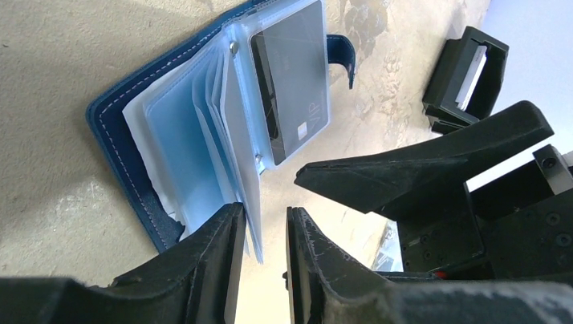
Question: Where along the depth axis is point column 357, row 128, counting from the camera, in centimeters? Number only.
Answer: 34.1

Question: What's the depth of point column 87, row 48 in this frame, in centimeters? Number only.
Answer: 11.7

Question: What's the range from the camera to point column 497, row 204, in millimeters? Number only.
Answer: 183

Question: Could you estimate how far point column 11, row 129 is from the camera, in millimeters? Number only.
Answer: 107

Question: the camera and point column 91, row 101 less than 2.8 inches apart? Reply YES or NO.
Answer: NO.

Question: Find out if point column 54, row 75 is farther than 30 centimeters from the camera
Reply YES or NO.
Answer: NO.

